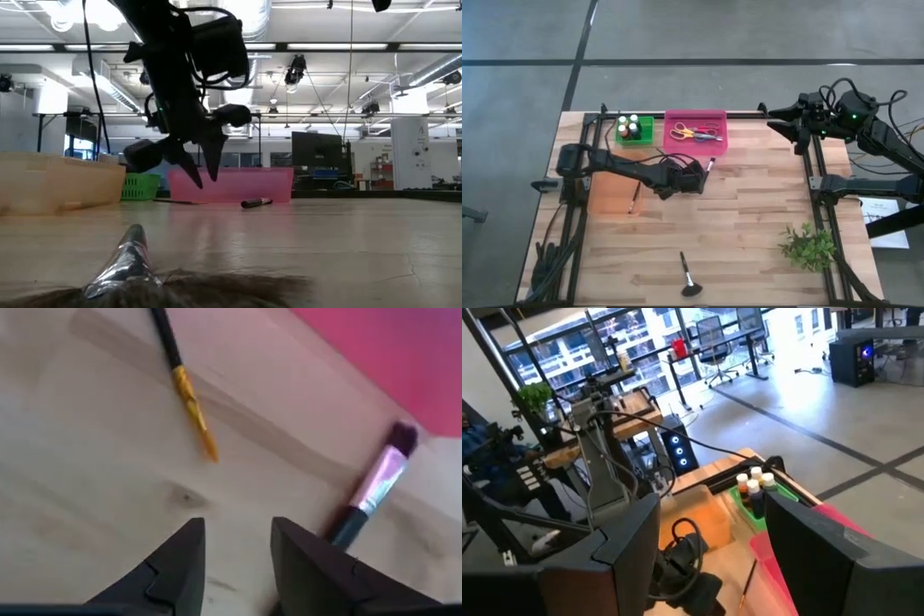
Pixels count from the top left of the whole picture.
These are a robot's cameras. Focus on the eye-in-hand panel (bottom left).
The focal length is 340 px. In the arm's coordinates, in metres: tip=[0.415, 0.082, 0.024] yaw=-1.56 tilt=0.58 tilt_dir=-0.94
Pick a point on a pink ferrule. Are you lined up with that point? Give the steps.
Pink ferrule: pixel (373, 488)
Going straight down, the gripper lands at: (195, 516)
Offset right in the picture ~ 0.100 m
Offset up in the picture ~ 0.007 m
Picture right, in the arm's axes = (cos(yaw), sin(yaw)) = (cos(-1.56), sin(-1.56)) = (0.011, -1.000)
Picture up, in the arm's axes = (-sin(yaw), cos(yaw)) = (1.000, 0.011)
Move = offset right * picture right + offset up * picture up = 0.100 * (0.011, -1.000) + 0.007 * (1.000, 0.011) = (0.008, -0.100) m
Target = tip + move = (0.415, 0.082) + (0.008, -0.100) = (0.423, -0.018) m
Distance to move = sqrt(0.008**2 + (-0.100)**2) = 0.100 m
Lined up (within 0.02 m)? 0.100 >= 0.02, so no
